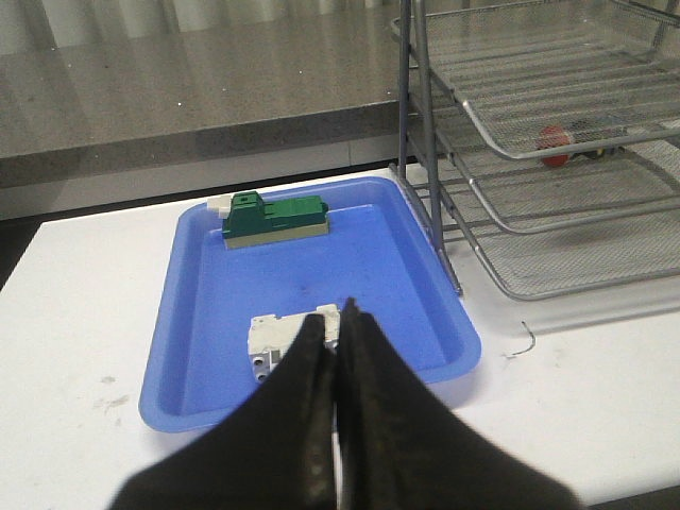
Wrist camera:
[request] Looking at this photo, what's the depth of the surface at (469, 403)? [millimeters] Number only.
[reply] 390
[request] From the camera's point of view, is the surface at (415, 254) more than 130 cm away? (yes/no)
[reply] no
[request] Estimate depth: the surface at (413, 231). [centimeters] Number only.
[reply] 53.3
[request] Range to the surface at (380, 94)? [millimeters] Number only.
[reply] 703
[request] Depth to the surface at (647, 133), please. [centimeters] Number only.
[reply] 38.3
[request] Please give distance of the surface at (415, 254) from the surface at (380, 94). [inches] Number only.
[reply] 11.3
